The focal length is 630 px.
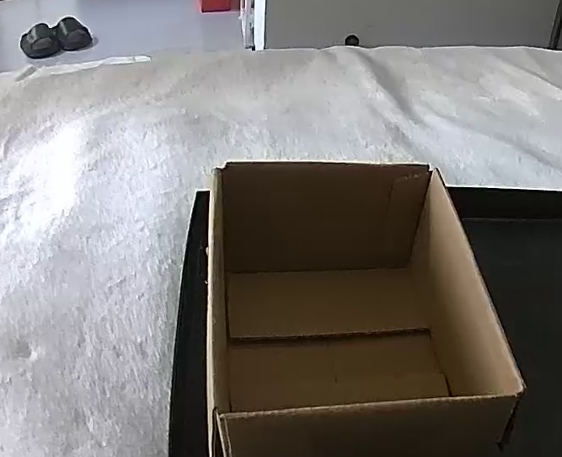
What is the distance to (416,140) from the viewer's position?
647 mm

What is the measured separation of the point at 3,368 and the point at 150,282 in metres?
0.129

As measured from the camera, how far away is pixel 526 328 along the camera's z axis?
0.423 meters

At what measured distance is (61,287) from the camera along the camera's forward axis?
46.9 centimetres

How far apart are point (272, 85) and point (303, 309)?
40.0cm

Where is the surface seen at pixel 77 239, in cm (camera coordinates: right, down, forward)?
(-17.5, 0.4, 52.0)

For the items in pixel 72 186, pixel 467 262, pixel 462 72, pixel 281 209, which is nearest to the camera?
pixel 467 262

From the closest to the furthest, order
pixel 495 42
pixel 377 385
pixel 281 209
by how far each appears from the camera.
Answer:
pixel 377 385
pixel 281 209
pixel 495 42

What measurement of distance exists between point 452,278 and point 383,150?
28.9cm

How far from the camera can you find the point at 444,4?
169.3 centimetres

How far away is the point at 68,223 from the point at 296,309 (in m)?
0.242

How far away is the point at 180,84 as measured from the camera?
0.762 meters

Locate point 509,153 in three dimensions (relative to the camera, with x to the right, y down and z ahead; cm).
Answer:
(23.4, -8.2, 62.3)

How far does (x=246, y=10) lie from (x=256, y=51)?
1.240 meters

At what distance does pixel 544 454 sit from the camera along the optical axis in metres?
0.341

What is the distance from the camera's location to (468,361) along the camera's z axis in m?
0.338

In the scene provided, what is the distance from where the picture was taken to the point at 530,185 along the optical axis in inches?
22.78

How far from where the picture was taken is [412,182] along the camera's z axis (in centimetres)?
41.1

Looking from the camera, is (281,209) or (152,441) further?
(281,209)

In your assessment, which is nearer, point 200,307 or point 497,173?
point 200,307

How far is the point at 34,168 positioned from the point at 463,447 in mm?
523

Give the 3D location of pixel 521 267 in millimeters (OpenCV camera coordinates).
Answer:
(191, 29, 473)

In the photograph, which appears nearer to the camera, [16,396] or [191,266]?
[16,396]
